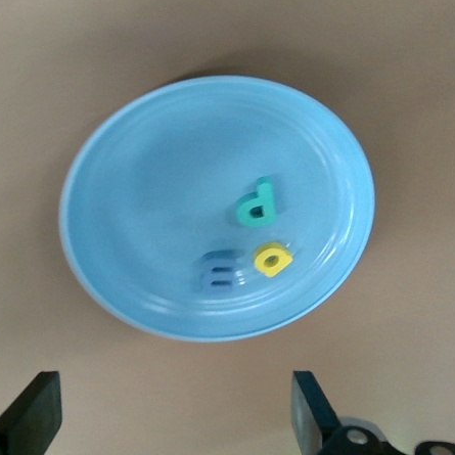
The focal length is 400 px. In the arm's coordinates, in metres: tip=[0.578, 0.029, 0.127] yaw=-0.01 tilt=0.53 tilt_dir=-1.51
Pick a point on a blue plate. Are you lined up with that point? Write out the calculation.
Blue plate: at (216, 216)
Going straight down, the gripper lands at: (177, 214)
Error right in the image: about 0.026 m
Error up in the image: about -0.003 m
Image right, in the arm's axes = (cos(yaw), sin(yaw)) = (cos(-0.01), sin(-0.01)) = (1.000, -0.010)
Image up, in the arm's axes = (-sin(yaw), cos(yaw)) = (0.010, 1.000)
Move = error right * image right + error up * image up = 0.026 * (1.000, -0.010) + (-0.003) * (0.010, 1.000) = (0.026, -0.003) m
Target = tip + move = (0.578, 0.029) + (0.026, -0.003) = (0.604, 0.026) m
Distance to move = sqrt(0.026^2 + (-0.003)^2) = 0.026 m
Lined up (within 0.02 m)? 0.026 >= 0.02, so no
